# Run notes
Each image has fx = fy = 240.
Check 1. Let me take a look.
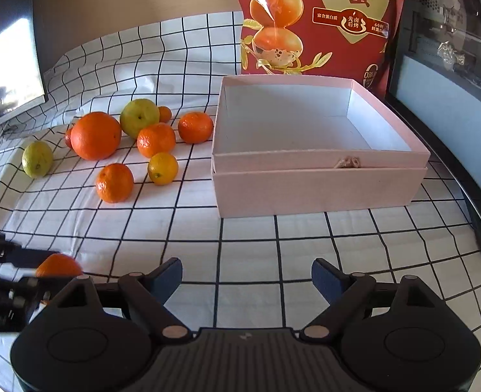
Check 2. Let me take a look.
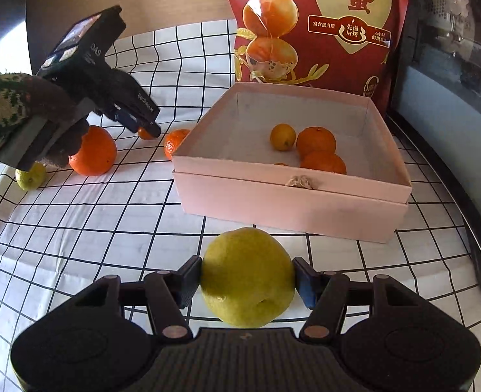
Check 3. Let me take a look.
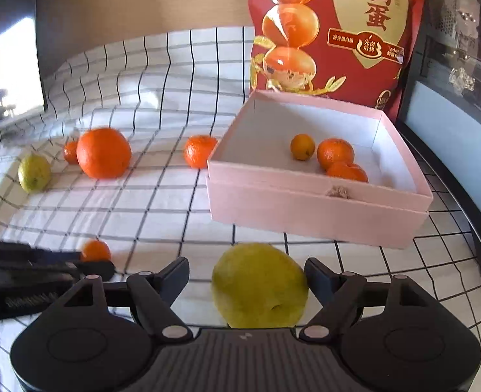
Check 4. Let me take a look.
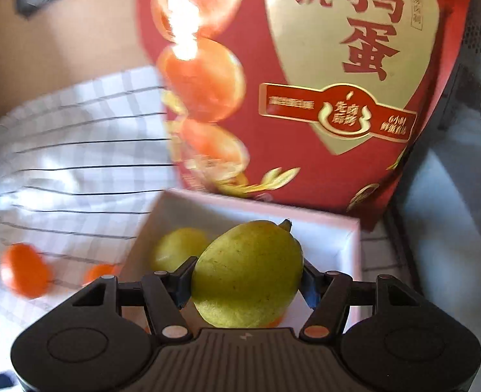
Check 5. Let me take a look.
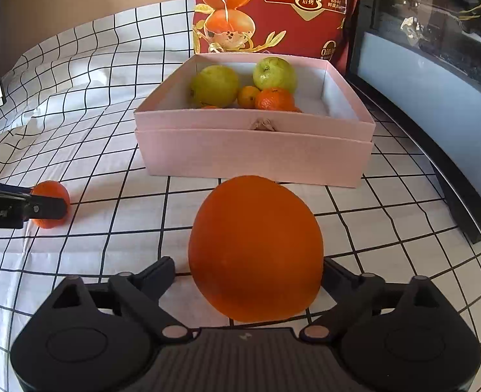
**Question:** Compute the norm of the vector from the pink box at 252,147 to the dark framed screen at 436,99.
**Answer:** Roughly 220 mm.

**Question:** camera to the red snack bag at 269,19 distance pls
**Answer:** Roughly 271 mm.

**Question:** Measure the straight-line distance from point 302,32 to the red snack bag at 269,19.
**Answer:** Roughly 51 mm.

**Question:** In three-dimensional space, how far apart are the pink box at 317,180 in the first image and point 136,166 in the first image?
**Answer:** Roughly 217 mm.

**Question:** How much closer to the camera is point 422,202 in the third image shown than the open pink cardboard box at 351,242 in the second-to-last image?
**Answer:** 40 mm.

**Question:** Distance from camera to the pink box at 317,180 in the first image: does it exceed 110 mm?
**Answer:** Yes.

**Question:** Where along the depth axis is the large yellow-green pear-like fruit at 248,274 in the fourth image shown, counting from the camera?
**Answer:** Roughly 97 mm.

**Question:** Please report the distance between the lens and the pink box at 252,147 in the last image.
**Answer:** Roughly 188 mm.

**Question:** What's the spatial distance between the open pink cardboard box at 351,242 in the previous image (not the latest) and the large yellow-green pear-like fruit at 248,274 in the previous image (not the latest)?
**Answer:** Roughly 142 mm.

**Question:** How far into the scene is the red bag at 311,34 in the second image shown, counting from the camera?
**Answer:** Roughly 261 mm.

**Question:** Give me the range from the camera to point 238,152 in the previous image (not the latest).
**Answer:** Roughly 201 mm.

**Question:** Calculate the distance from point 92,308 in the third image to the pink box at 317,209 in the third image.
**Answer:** Roughly 174 mm.

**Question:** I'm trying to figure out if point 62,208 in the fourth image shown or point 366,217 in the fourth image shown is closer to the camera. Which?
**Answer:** Point 366,217 in the fourth image shown.

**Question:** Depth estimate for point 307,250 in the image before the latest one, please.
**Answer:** Roughly 242 mm.

